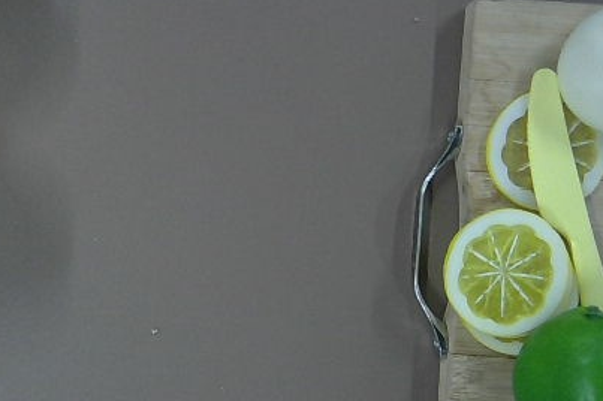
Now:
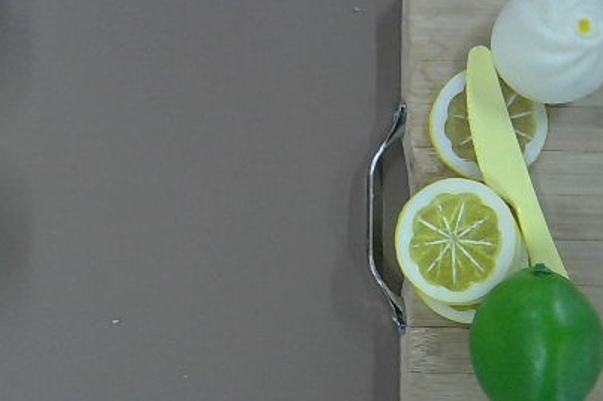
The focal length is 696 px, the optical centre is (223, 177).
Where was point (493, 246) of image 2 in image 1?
[544, 280]
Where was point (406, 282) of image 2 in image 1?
[450, 308]
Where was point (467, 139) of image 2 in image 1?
[524, 167]
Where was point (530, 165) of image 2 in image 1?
[587, 196]
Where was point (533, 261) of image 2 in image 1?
[583, 296]
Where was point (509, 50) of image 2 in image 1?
[577, 77]
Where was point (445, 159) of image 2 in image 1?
[500, 186]
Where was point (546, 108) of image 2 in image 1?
out of view
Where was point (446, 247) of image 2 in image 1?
[496, 279]
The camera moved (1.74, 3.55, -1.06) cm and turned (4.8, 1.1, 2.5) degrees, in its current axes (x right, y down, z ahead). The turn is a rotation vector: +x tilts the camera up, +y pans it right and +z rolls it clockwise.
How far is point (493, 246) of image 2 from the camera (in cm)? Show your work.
Same point in image 1: (544, 280)
Lens distortion: small
Without the rotation = (544, 280) rotated by (-4.8, -1.1, -2.5) degrees = (538, 325)
Disparity in y = 325 - 246 = 79 px
Pixels from centre = 325 - 177 = 148 px
Depth = (focal length * move down - pixels from centre * move ahead) / disparity = (696 * 3.55 - 148 * (-1.06)) / 79 = (2470.8 - (-156.88)) / 79 = 2627.68 / 79 = 33.3 cm
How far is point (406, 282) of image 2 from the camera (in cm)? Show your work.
Same point in image 1: (450, 308)
Lens distortion: small
Without the rotation = (450, 308) rotated by (-4.8, -1.1, -2.5) degrees = (446, 358)
Disparity in y = 358 - 282 = 76 px
Pixels from centre = 358 - 177 = 181 px
Depth = (focal length * move down - pixels from centre * move ahead) / disparity = (696 * 3.55 - 181 * (-1.06)) / 76 = (2470.8 - (-191.86)) / 76 = 2662.66 / 76 = 35.0 cm
